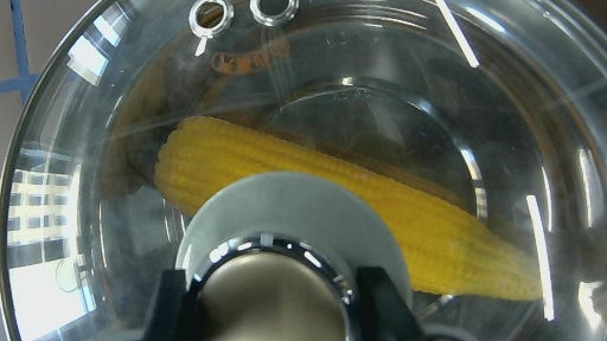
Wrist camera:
[request] How far must I translate sideways so my jaws align with the corn at (455, 256), in inches? Leave out the unit. Use signs: + is left.
[reply] -3.0
[request] In the direction the gripper is pointing, how far off is the corn at (455, 256), in inches? Leave out the unit.
[reply] 2.2
[request] I need the distance between the fingertips and the lid at (378, 57). [inches] Leave out the unit.
[reply] 4.3
